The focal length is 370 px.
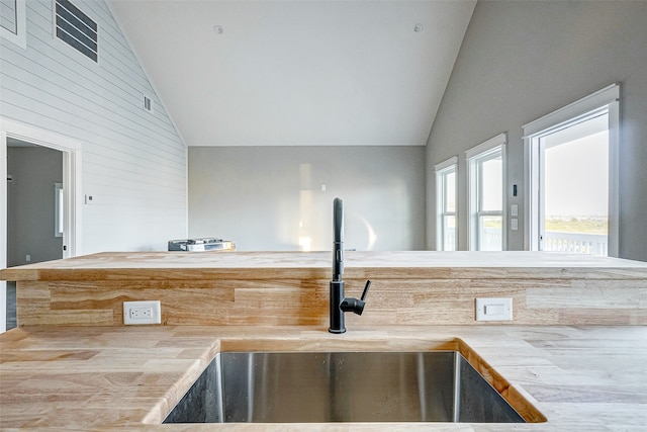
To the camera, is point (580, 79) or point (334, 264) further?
point (580, 79)

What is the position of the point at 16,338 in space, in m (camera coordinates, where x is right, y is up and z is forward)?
(-0.77, -0.31, 0.91)

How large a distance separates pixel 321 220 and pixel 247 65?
296 cm

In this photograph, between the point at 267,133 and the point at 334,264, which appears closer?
the point at 334,264

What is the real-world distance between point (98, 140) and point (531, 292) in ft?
14.9

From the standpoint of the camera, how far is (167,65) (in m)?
5.17

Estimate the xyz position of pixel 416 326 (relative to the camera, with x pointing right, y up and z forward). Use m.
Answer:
(0.26, -0.30, 1.01)

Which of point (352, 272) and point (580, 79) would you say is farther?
point (580, 79)

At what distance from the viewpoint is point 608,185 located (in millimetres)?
2484

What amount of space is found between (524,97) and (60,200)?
7.68m

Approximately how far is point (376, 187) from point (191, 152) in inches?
141

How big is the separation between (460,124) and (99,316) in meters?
5.00

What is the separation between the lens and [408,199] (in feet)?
22.7

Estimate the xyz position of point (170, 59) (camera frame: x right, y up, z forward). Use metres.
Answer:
(-2.13, 2.18, 5.08)

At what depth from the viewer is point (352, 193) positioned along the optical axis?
22.7 feet

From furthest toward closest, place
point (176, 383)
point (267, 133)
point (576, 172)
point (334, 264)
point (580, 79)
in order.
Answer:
point (267, 133) > point (576, 172) > point (580, 79) > point (334, 264) > point (176, 383)

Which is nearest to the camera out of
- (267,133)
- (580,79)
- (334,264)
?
(334,264)

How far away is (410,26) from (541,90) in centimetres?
215

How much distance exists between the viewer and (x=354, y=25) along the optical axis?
4.66m

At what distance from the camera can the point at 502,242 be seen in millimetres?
3842

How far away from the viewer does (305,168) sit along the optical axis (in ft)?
22.7

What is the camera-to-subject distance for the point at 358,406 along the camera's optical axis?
957 mm

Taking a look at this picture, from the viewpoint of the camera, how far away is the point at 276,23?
4629mm
